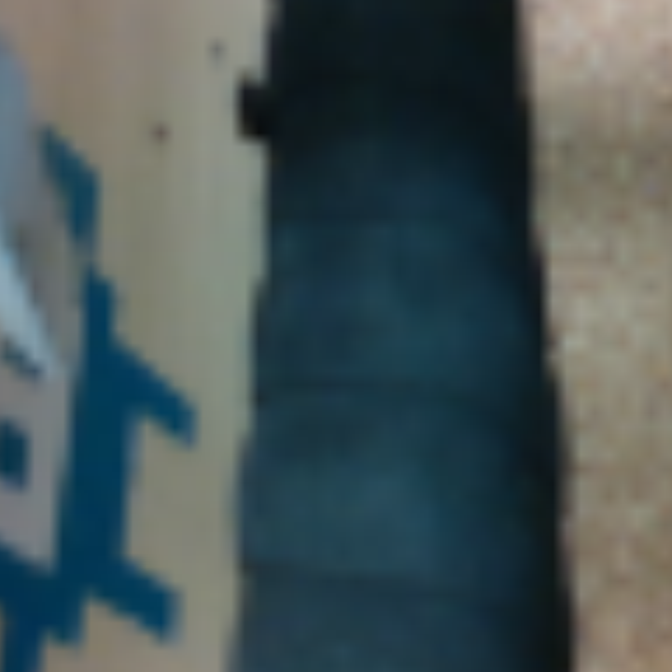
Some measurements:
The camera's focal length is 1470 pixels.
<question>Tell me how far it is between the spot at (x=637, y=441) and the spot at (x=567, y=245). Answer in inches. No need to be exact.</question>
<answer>Around 2 in, point to point.</answer>
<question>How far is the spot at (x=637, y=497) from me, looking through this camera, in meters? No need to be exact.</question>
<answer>It's roughly 0.29 m from the lens.</answer>
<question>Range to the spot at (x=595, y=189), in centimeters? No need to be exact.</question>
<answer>Somewhere near 31 cm.</answer>
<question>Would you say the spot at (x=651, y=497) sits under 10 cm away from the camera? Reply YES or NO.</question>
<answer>NO</answer>
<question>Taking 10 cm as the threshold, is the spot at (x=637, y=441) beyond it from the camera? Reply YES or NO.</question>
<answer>YES</answer>
